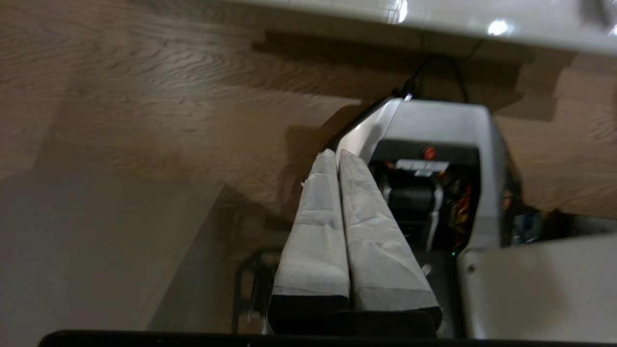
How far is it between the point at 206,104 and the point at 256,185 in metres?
0.291

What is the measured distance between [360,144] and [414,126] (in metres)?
0.135

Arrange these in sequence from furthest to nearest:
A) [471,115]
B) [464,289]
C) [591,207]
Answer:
[591,207] > [471,115] > [464,289]

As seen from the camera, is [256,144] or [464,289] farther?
[256,144]

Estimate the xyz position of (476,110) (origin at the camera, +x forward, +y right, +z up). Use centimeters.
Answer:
(73.5, 39.3, 16.2)

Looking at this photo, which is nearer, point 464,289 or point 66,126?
point 464,289

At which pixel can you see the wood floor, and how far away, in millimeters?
(145, 96), 894 millimeters

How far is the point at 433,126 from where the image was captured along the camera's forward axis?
74.2cm

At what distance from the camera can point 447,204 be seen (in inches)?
34.62

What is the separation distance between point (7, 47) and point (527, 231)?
65.85 inches

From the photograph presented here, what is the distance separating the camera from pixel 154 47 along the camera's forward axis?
85.9cm

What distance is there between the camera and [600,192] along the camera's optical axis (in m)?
1.107

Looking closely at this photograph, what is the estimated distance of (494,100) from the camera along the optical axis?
3.221ft

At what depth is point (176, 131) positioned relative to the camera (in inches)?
36.69

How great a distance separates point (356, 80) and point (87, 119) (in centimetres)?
79.8

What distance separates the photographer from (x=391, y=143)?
75.1 cm

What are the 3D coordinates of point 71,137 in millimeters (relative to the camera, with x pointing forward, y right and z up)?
(912, -701, 124)

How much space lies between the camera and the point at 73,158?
92.8 centimetres
